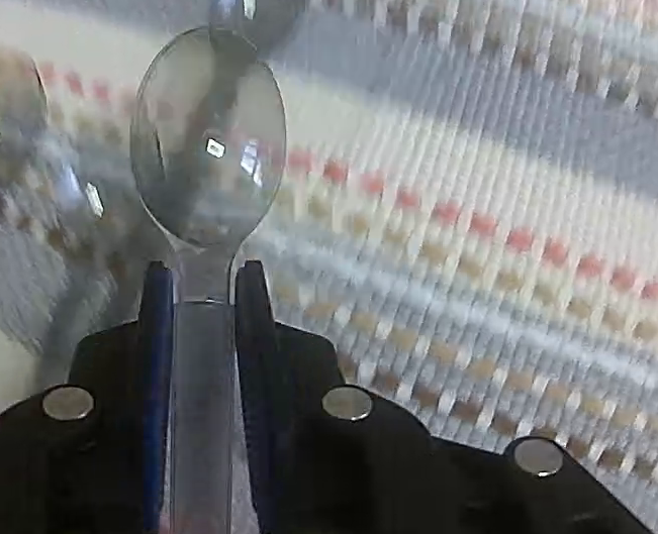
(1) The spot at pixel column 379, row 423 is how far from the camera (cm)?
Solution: 8.2 cm
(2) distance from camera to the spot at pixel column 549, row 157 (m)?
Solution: 0.205 m
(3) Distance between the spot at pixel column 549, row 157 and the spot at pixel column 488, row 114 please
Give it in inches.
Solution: 1.0 in
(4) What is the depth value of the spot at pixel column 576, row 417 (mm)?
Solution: 181 mm
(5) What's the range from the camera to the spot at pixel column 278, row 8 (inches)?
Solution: 8.7 in
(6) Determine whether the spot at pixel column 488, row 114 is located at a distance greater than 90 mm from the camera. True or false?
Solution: True
